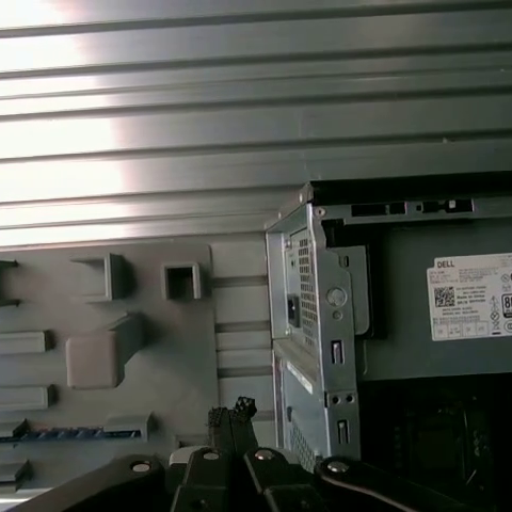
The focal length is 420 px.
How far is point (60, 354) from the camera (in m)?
0.367
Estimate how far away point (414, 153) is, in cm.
37.6
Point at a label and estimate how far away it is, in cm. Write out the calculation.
Pixel: (489, 296)
Edge pixels: (485, 255), (490, 336)
Span in the image = sqrt((490 - 485)^2 + (336 - 255)^2) = 81 px
Real span ≈ 4.2 cm
Distance from the camera = focal length * real span / span in the image = 420 * 4.2 / 81 = 21.8 cm
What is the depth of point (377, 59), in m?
0.379
